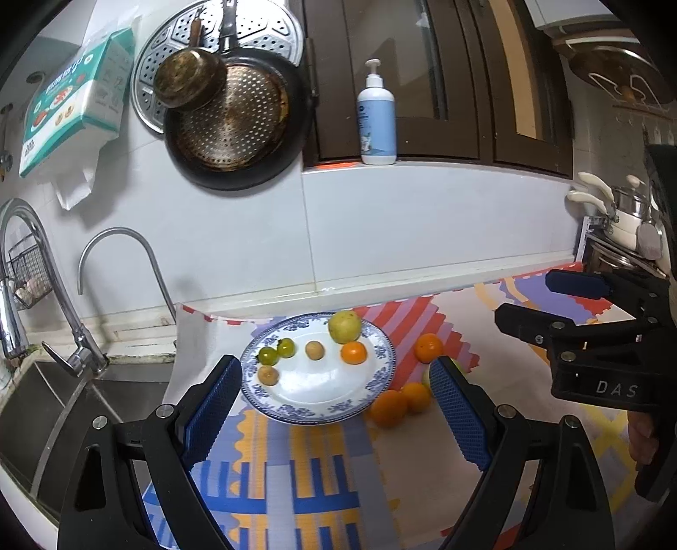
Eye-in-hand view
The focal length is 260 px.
Q: I want to know how far the blue-and-white plate near (313, 385) is from the camera. (Unit: centimeters) Tell me briefly.
A: Roughly 31.7 cm from the viewpoint.
Q: Estimate the camera's range to point (366, 342). (Unit: centimeters) Tell me briefly.
A: 37.7 cm.
Q: For this image, determine the depth of point (301, 144). (Unit: centimeters) Tell me briefly.
A: Roughly 32.7 cm from the viewpoint.
Q: Determine whether point (315, 239) is positioned at a distance of less than 30 cm from the camera.
A: no
Q: How far does the camera sit from the yellow-green fruit near (344, 327), in centimeters? Tell me briefly.
A: I'd say 36.3 cm.
Q: Checking: how far is the pump bottle near (377, 119) from my camera right now, in centimeters? Tell me briefly.
A: About 33.7 cm.
Q: How far is the pump bottle near (377, 119) away from point (307, 319), in centimeters? Tell me briefly.
A: About 34.6 cm, straight-line.
Q: How far away from the viewer does point (307, 319) sit, in centimeters? Tell me briefly.
A: That's 43.6 cm.
